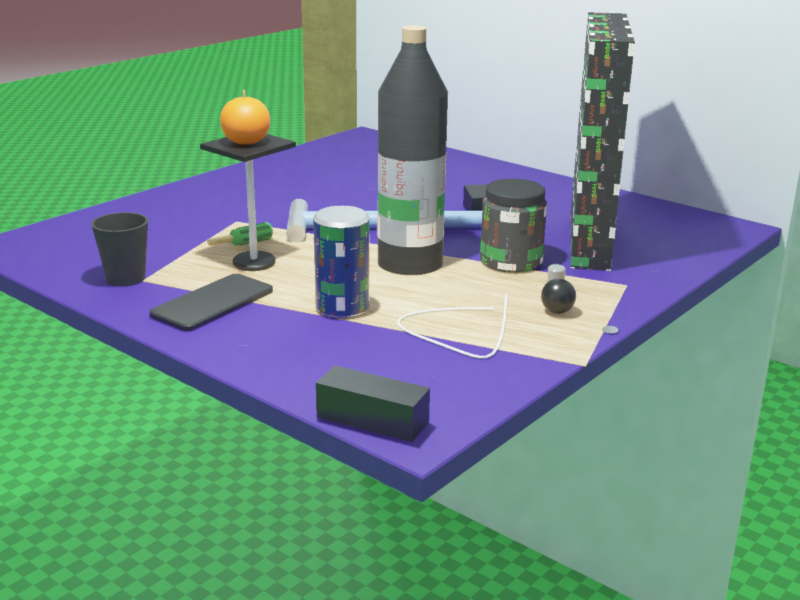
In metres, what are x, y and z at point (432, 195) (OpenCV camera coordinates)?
(0.041, -0.133, 1.322)

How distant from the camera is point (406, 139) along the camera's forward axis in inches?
50.50

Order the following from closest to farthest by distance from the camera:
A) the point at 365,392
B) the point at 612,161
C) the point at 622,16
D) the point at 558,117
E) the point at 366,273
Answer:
the point at 365,392, the point at 366,273, the point at 612,161, the point at 622,16, the point at 558,117

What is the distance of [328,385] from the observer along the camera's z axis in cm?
101.4

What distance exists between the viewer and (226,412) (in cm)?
255.1

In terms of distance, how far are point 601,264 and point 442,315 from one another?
260mm

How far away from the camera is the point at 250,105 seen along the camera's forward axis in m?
1.28

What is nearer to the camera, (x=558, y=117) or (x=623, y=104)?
(x=623, y=104)

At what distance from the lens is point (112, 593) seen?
6.404 feet

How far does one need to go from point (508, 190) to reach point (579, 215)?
99 millimetres

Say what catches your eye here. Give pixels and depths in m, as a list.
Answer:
- ball (558, 296): 1.233 m
- block (373, 403): 0.998 m

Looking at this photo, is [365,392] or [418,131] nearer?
[365,392]

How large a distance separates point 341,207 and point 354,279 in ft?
0.29

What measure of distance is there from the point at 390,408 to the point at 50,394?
1853mm

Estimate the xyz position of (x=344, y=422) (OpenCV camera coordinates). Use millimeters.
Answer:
(-55, 121, 1023)

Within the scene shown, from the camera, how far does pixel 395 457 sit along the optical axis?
97.2 centimetres

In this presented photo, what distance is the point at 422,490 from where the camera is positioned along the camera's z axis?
3.111 feet

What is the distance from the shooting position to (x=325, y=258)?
1207mm
